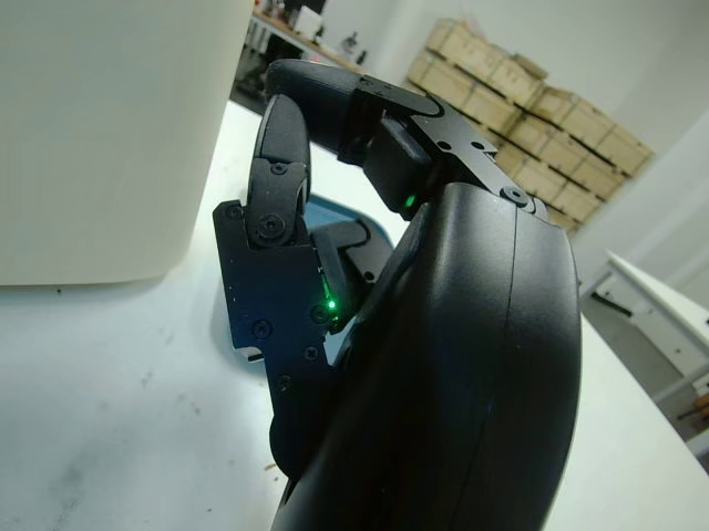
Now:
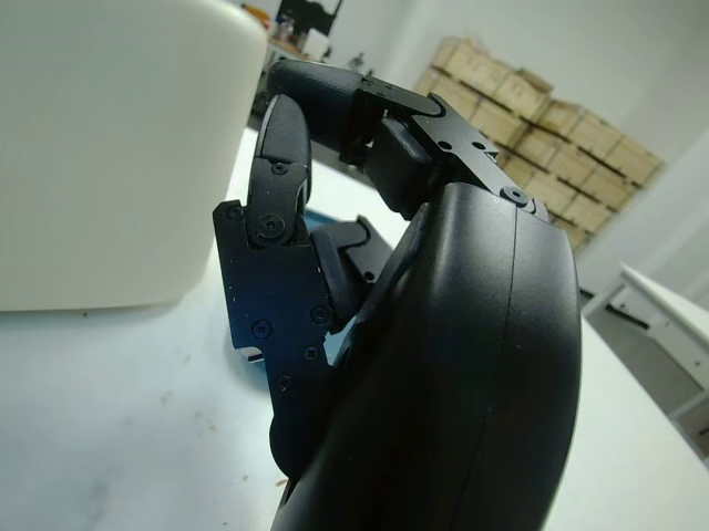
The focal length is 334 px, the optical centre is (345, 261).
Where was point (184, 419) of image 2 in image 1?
[166, 401]
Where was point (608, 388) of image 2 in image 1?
[598, 372]
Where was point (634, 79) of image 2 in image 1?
[627, 67]
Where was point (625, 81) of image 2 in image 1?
[619, 69]
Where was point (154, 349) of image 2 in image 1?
[134, 328]
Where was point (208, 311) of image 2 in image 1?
[193, 289]
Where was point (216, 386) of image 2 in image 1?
[201, 367]
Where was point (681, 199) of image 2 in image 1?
[669, 190]
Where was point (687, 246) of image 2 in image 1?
[672, 236]
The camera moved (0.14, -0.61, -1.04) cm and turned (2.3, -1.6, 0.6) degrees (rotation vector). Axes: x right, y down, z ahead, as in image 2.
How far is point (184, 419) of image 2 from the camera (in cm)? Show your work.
Same point in image 1: (166, 401)
Lens distortion: small
Without the rotation = (166, 401) rotated by (-2.3, 1.6, -0.6) degrees = (176, 417)
Disparity in x = 176 − 184 = -8 px, too small to triangulate
Depth by eye ≈ 16.7 cm
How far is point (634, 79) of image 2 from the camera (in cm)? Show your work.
Same point in image 1: (627, 67)
Lens distortion: too large to triangulate
Depth by eye ≈ 272.5 cm
